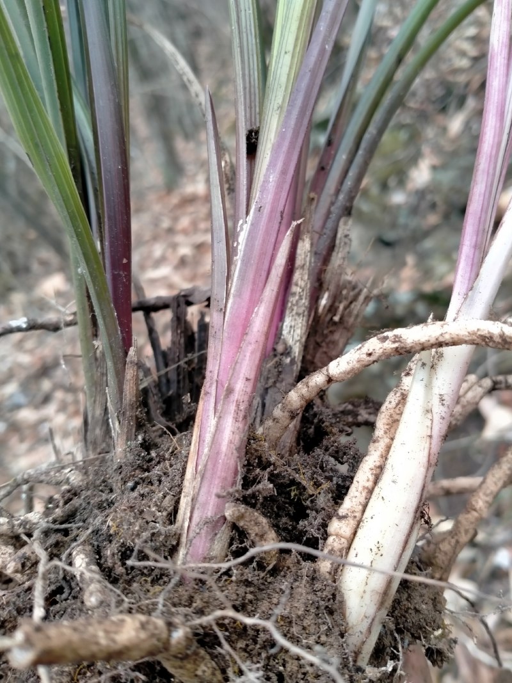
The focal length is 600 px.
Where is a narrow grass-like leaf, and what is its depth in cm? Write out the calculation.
Position in the image: (217, 271)
Opposite edges: (201, 448), (210, 93)
Size in the image = √((210 − 201)² + (448 − 93)²) = 355 px
Real size ≈ 6.8 cm
Depth = focal length × real size ÷ size in the image = 600 × 6.8 ÷ 355 = 11.5 cm
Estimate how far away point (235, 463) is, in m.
0.10
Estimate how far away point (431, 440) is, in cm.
10.5
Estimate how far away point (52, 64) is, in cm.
11.0
